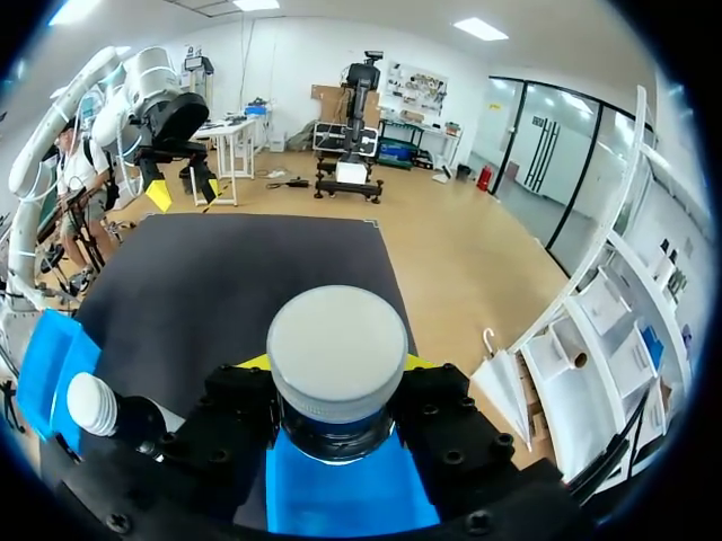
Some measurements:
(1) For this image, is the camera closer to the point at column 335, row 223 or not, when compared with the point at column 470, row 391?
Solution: Yes
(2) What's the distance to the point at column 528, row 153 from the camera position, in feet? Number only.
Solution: 8
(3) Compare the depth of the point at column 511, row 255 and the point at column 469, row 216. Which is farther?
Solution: point at column 469, row 216
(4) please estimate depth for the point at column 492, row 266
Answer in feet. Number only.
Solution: 6
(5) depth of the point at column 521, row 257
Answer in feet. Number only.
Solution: 7
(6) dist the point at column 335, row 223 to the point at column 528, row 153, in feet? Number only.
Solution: 12
